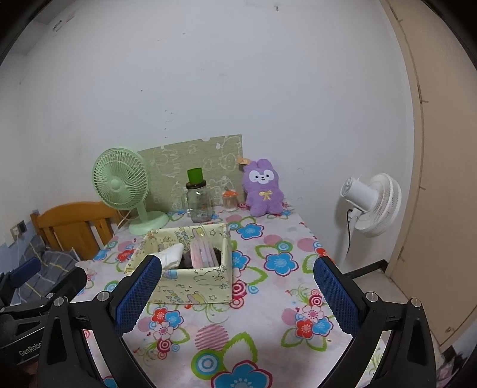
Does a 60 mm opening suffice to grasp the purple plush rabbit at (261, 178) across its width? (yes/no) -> No.
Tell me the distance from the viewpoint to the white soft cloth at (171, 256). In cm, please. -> Approximately 32.0 cm.
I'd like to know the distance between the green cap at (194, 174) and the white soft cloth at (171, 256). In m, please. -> Approximately 0.339 m.
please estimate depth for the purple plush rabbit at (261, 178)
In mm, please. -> Approximately 646 mm.
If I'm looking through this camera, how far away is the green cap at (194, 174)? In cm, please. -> Approximately 59.5 cm.
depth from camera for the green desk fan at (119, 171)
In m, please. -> Approximately 0.470 m.
